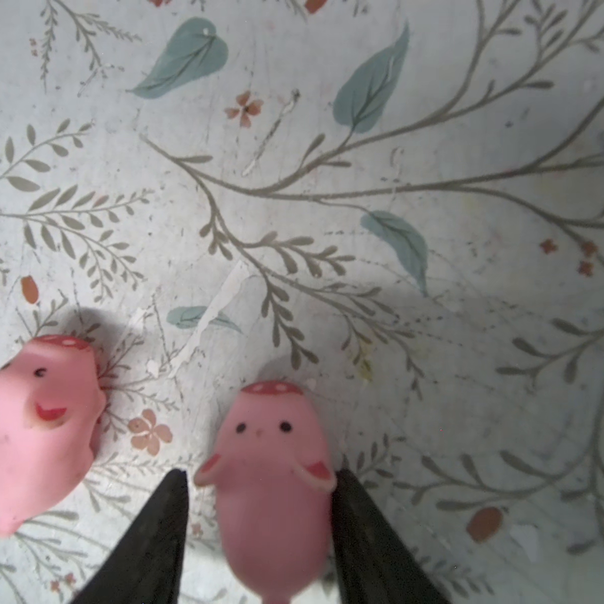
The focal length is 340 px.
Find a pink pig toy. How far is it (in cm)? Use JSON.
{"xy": [266, 468], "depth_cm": 8.0}
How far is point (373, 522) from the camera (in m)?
0.071
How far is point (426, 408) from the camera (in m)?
0.098
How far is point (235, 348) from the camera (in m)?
0.107
